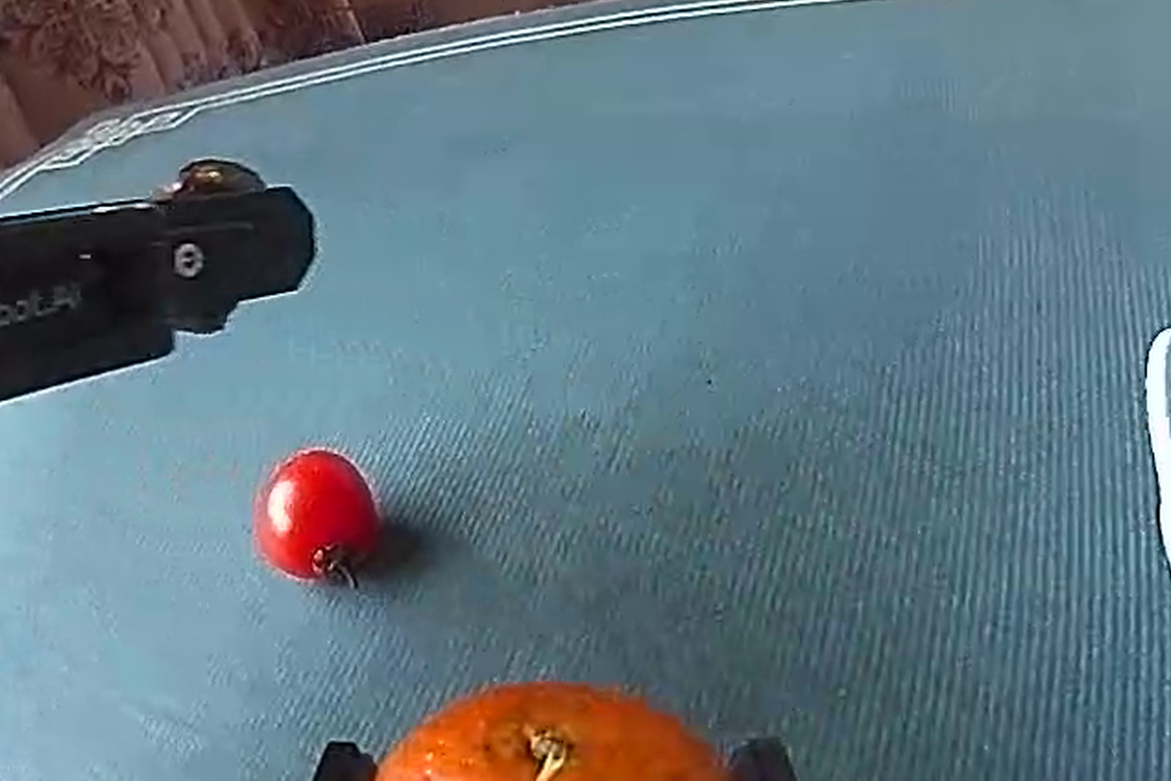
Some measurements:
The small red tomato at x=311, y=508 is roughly 2.8 cm across.
